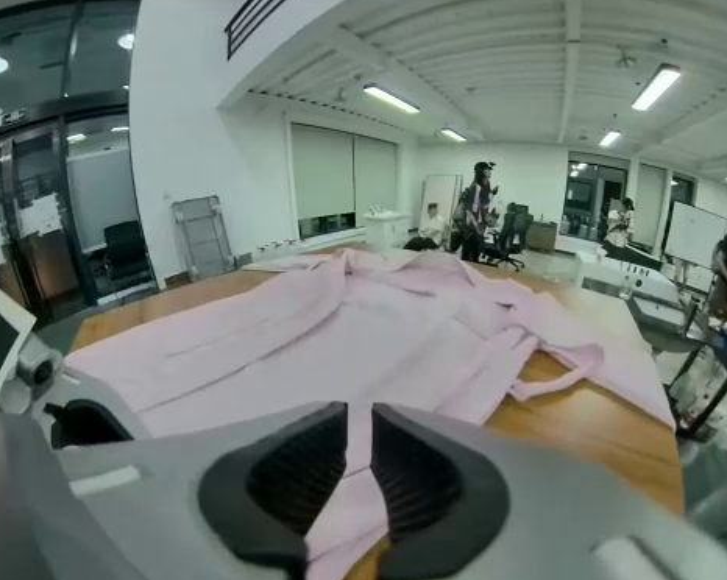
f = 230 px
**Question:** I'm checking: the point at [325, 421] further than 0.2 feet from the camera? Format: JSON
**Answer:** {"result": true}

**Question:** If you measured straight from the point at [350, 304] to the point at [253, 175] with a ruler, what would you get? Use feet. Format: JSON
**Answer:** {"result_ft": 12.2}

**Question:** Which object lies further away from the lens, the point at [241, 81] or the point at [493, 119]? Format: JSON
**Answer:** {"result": "point at [493, 119]"}

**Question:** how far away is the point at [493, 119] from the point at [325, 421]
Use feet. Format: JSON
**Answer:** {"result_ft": 19.1}

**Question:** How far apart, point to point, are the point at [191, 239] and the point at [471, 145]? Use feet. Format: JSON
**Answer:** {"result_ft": 22.0}

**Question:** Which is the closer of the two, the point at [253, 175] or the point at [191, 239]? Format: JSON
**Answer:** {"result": "point at [191, 239]"}

